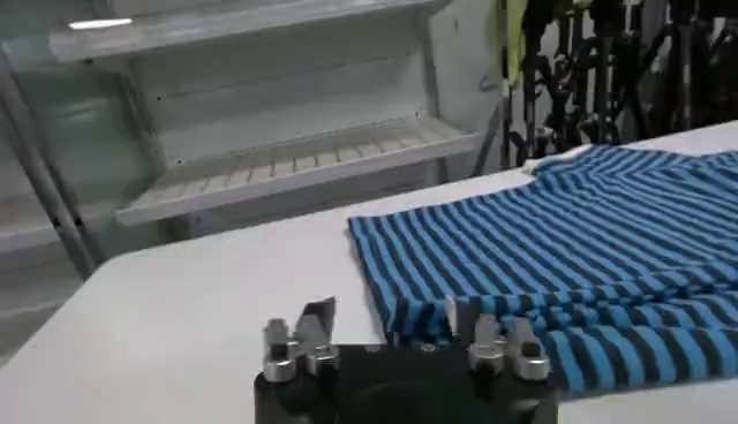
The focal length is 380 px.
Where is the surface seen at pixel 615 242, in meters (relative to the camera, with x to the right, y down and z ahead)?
(0.214, 0.023, 0.331)

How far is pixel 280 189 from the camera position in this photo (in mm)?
926

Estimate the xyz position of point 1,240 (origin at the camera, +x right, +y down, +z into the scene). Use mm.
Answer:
(-799, 51, 821)

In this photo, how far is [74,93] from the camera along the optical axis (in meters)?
0.84

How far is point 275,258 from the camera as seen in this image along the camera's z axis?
41.4cm

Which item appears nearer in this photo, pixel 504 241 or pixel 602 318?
pixel 602 318

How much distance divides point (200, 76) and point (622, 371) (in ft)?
4.07

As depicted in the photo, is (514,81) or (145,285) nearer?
(145,285)

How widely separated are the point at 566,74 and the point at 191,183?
1031 mm

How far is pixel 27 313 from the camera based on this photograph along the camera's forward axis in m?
1.21

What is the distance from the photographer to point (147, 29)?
768 millimetres

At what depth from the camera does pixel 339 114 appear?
125.3 cm

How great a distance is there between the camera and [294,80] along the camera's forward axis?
46.81 inches

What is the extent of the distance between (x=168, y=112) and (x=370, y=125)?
627 mm

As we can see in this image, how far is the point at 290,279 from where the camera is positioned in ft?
1.21

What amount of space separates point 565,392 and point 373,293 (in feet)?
0.52

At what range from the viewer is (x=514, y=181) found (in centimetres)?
50.2

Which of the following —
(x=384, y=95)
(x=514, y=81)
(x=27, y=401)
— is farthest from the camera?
(x=384, y=95)

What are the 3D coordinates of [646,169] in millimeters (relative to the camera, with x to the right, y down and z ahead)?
(336, -57, 459)

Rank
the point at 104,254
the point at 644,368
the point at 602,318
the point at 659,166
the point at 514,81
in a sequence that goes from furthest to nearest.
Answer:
the point at 514,81
the point at 104,254
the point at 659,166
the point at 602,318
the point at 644,368

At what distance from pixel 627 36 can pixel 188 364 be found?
1.42 metres

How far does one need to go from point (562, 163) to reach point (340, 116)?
0.86 metres

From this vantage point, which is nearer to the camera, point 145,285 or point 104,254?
point 145,285
